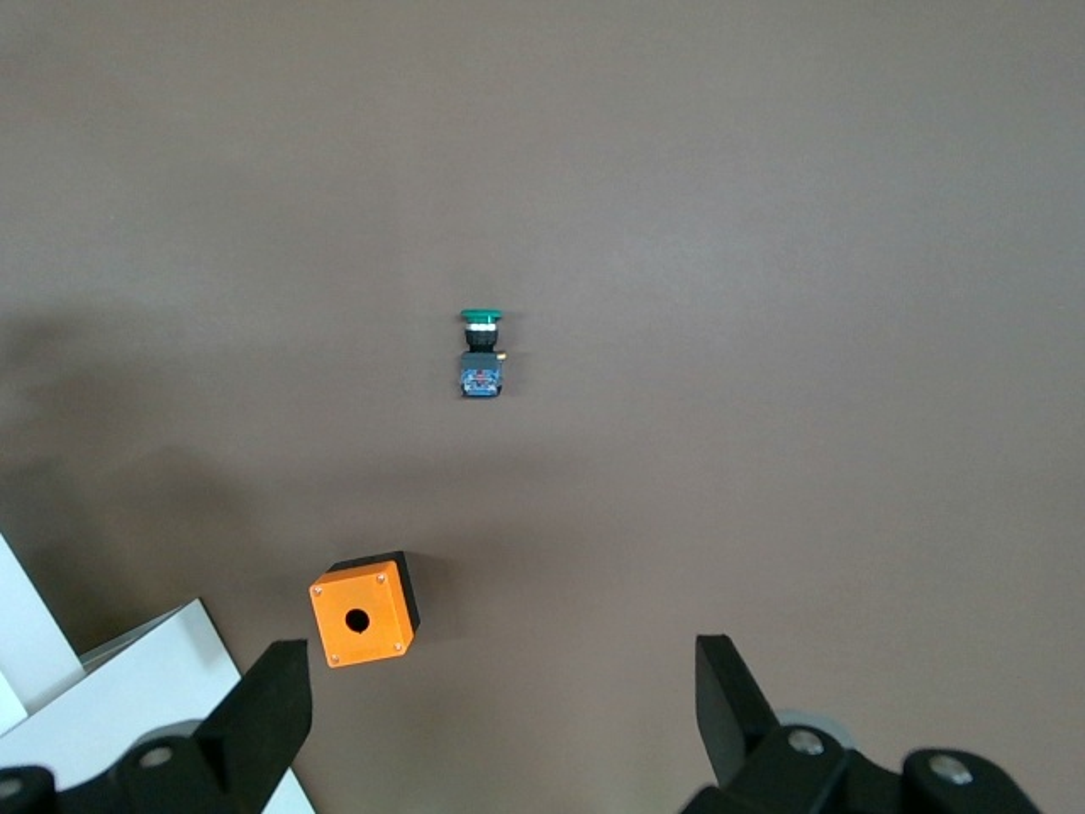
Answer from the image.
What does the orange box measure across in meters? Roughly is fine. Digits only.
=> 0.09
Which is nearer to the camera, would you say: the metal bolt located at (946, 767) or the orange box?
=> metal bolt
